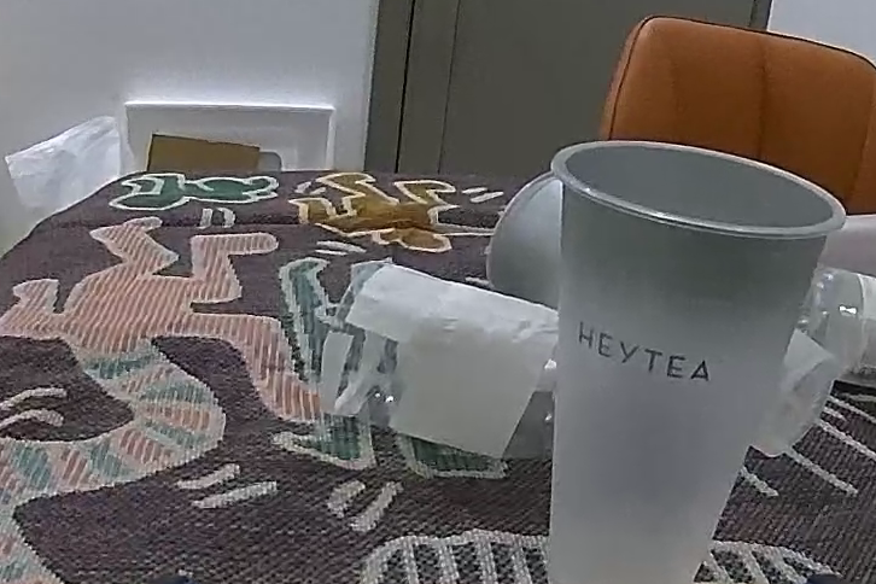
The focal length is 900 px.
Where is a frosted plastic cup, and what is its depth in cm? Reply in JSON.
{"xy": [690, 251], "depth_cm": 22.1}
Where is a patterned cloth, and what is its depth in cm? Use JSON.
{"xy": [114, 419], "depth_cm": 36.0}
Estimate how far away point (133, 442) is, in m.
0.346
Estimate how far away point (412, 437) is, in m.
0.380
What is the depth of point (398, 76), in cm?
180.8
